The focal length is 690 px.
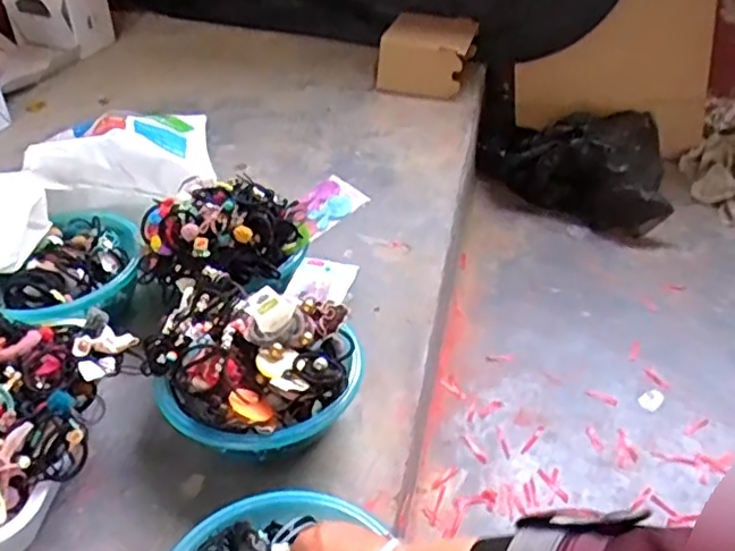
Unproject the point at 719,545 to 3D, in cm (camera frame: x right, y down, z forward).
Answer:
(54.4, 41.8, 106.5)

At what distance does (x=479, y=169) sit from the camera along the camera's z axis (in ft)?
5.282

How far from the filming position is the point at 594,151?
1.401m

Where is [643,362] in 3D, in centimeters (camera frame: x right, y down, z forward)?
(46.1, 14.5, 115.0)

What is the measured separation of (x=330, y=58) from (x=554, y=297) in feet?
2.716

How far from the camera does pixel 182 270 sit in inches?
34.09

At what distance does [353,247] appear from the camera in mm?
1084

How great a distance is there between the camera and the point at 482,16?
1657 mm

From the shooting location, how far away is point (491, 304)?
4.170ft

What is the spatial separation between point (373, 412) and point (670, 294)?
2.446ft

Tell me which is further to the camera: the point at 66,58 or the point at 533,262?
the point at 66,58

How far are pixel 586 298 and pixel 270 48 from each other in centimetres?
104.5

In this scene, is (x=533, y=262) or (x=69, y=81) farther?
(x=69, y=81)

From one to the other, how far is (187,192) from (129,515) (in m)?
0.403

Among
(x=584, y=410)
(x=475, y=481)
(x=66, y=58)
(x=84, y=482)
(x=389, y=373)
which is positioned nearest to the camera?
(x=84, y=482)

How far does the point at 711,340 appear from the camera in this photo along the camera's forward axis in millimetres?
1183

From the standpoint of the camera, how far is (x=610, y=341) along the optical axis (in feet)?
3.927

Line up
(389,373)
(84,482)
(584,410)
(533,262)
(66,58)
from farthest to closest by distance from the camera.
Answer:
(66,58) > (533,262) > (584,410) > (389,373) > (84,482)

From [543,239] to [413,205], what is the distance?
15.82 inches

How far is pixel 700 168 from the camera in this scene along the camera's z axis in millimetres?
1655

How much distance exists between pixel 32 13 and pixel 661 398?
1642 mm

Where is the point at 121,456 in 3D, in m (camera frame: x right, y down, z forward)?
(-0.273, 0.201, 0.765)

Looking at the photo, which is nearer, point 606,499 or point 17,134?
point 606,499
